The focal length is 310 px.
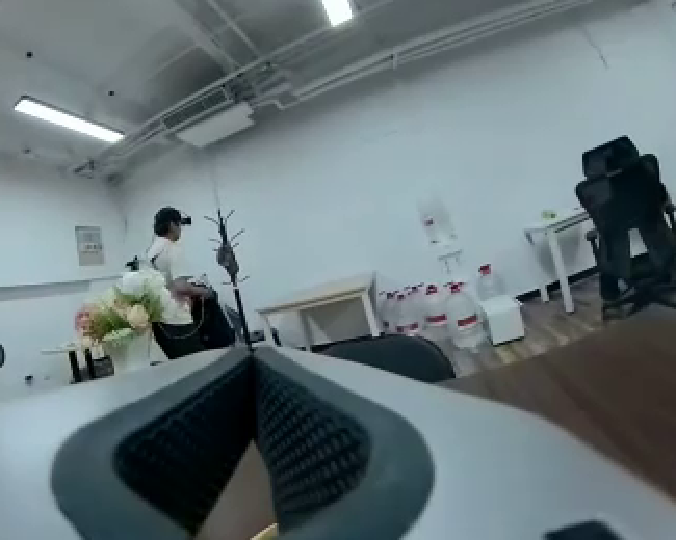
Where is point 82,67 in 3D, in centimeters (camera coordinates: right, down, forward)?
(-236.3, -183.6, 189.9)

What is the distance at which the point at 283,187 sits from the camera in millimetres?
3425

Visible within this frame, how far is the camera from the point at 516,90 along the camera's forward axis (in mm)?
2824

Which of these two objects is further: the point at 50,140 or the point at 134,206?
the point at 134,206

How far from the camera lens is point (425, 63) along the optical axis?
2.983 metres

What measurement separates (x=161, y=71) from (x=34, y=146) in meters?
1.812

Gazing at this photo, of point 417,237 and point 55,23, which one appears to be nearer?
point 55,23

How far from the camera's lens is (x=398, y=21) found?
286.0 centimetres

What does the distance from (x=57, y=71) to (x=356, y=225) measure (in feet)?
11.220

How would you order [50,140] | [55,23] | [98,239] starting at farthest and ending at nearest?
[98,239] → [50,140] → [55,23]

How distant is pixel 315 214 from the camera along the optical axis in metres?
3.373

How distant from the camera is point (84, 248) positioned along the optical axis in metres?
3.225

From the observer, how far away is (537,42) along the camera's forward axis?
2712mm

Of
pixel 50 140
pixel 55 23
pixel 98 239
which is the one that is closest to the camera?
pixel 55 23

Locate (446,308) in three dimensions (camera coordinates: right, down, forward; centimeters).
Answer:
(89.3, 33.0, 270.1)

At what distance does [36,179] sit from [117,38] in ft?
7.084

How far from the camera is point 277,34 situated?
2699 millimetres

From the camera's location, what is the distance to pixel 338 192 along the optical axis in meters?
3.299

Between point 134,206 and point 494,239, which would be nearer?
point 494,239

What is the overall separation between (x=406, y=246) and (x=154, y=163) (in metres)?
3.512

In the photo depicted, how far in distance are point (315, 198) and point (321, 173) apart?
28.4 cm

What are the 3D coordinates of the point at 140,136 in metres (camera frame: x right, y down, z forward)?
(-2.330, -1.540, 3.007)

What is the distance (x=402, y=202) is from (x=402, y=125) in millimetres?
813
